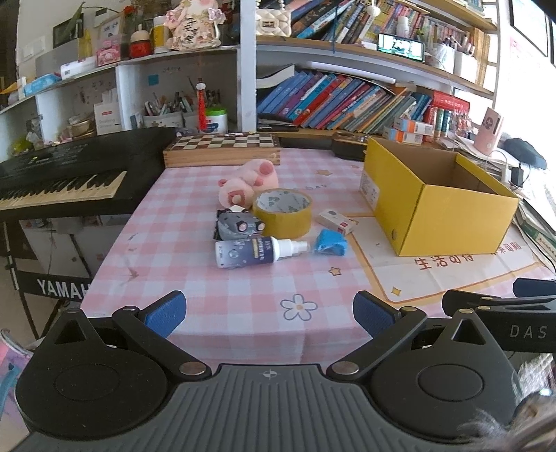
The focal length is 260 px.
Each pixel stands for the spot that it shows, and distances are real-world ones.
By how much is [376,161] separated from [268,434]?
452mm

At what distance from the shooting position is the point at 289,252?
325 millimetres

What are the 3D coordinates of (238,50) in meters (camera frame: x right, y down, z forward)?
(-0.080, -0.493, 0.579)

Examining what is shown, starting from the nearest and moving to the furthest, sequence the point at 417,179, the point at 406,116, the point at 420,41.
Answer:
the point at 417,179
the point at 420,41
the point at 406,116

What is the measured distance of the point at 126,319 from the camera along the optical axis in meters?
0.08

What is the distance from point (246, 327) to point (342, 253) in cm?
16.4

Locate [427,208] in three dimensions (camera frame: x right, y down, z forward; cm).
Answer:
(20.7, -3.0, 29.2)

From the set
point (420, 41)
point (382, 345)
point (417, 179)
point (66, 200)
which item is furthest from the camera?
point (420, 41)

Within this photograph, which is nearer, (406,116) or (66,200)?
(66,200)

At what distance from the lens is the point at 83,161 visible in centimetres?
55.8

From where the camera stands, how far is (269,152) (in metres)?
0.58

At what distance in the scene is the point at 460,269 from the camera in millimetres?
315

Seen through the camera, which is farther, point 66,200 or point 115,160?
point 115,160

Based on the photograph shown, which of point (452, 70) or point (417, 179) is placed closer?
point (417, 179)

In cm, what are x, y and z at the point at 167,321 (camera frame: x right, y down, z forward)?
(-4.7, 4.2, 11.1)

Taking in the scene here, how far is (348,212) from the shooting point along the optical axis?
439mm

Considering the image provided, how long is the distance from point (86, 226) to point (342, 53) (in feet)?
3.81

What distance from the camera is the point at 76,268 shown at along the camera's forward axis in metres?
0.99

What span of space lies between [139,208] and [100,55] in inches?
23.99

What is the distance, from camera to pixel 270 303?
27.7cm

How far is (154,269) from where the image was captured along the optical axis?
1.025 feet

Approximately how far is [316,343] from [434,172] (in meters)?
0.45

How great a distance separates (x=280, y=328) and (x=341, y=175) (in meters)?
0.42
